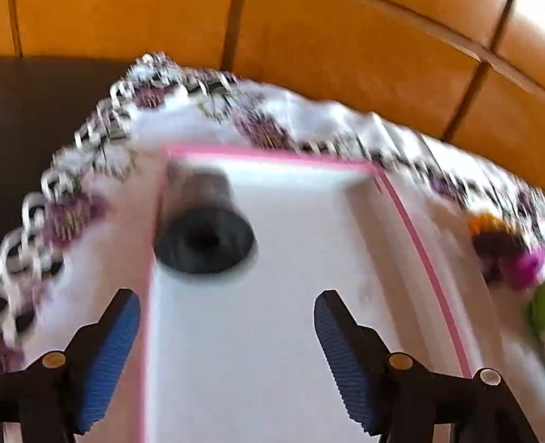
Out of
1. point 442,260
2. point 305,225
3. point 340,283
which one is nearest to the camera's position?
point 340,283

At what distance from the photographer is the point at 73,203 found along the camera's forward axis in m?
0.222

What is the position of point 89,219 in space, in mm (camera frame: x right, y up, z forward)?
(-134, 0, 216)

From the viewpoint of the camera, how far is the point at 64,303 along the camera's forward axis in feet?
0.561

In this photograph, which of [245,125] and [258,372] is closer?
[258,372]

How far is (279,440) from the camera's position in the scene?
0.496 feet

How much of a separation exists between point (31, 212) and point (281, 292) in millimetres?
199

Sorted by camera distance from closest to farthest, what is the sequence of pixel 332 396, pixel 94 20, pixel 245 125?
pixel 332 396 < pixel 245 125 < pixel 94 20

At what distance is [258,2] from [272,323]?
15.55 inches

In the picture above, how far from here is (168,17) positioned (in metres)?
0.386

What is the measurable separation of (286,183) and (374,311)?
129mm

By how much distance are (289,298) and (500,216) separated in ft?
1.136

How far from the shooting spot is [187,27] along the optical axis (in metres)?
0.397

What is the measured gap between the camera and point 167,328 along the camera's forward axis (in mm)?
178

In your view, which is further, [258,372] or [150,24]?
[150,24]

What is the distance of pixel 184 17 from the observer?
38.7cm

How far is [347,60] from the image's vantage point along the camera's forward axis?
0.427 meters

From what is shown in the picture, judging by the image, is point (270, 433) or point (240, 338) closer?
point (270, 433)

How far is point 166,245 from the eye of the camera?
0.179m

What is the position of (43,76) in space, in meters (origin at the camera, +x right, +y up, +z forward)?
(-0.317, 0.205, 0.346)

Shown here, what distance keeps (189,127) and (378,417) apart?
30.3 cm

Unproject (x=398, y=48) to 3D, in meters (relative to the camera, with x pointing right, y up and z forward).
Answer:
(0.190, 0.244, 0.405)

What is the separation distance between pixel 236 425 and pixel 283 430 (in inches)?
1.03
